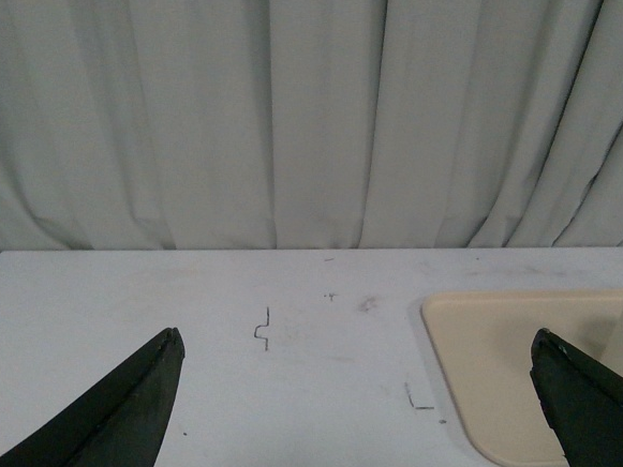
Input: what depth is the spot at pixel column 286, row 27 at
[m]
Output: About 0.431 meters
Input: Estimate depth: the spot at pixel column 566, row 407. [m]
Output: About 0.087 meters
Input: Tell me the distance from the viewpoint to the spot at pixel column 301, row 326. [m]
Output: About 0.479 meters
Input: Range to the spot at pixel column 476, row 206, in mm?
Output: About 584 millimeters
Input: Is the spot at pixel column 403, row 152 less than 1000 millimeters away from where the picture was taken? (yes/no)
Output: Yes
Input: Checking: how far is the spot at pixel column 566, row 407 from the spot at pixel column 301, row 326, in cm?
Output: About 40.2 centimeters
